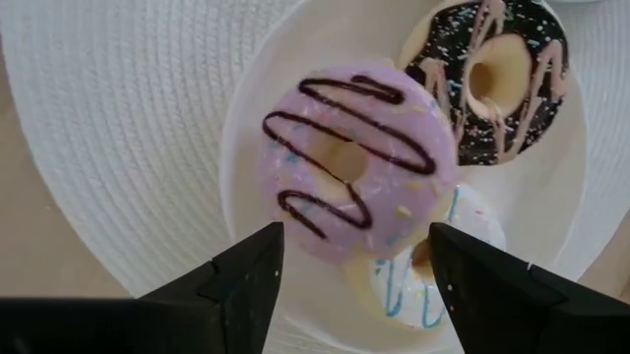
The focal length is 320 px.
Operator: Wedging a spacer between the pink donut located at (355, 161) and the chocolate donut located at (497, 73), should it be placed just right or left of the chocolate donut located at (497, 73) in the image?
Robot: left
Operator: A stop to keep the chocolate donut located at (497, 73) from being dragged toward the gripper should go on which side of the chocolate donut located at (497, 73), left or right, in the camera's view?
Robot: left
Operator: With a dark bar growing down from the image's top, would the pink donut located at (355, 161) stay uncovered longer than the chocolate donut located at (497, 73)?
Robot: yes
